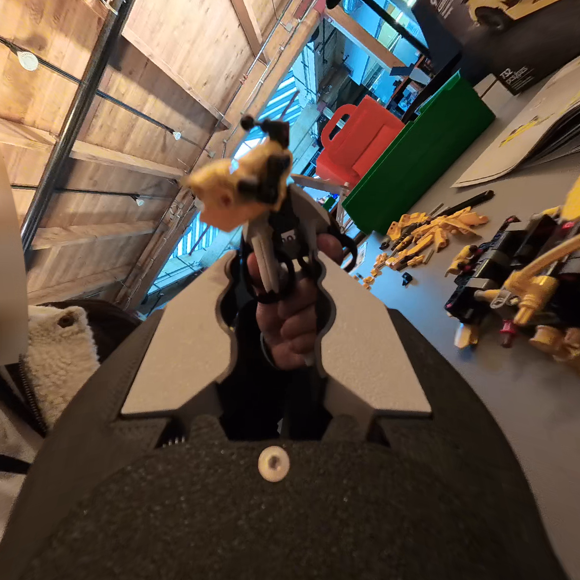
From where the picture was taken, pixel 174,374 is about 2.8 in away.
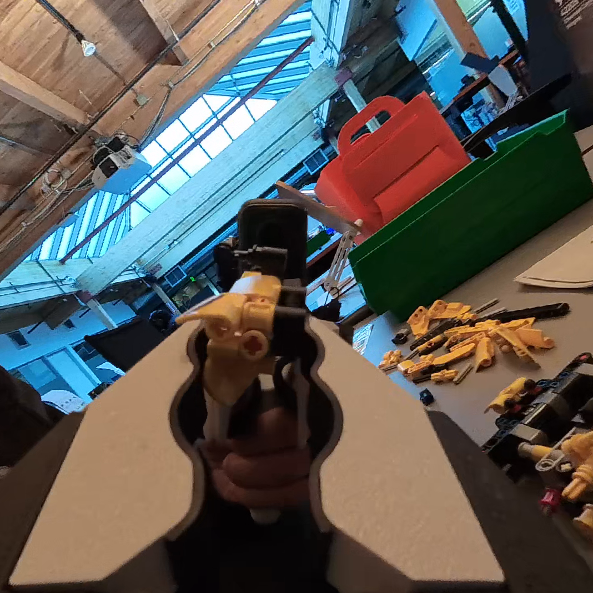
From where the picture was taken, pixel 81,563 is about 2.2 in away.
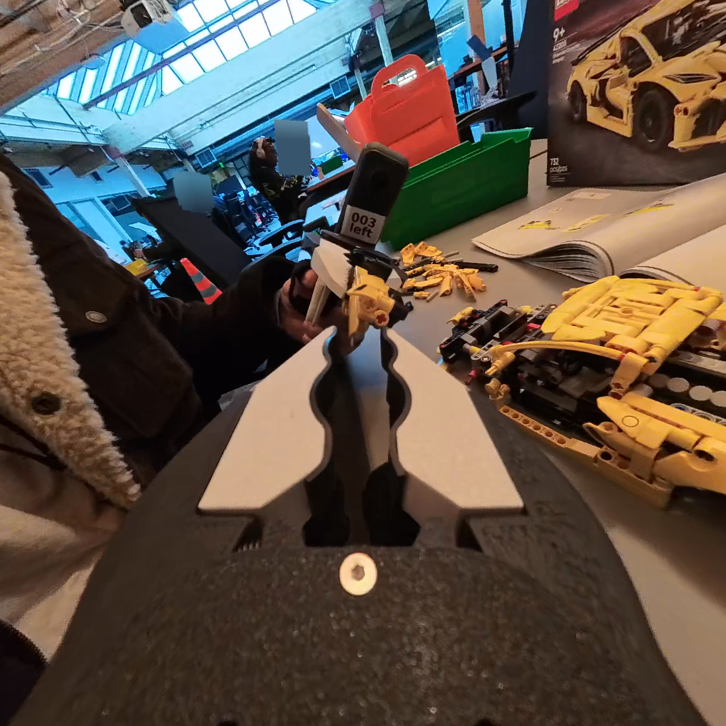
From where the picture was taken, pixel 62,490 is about 8.7 in away.
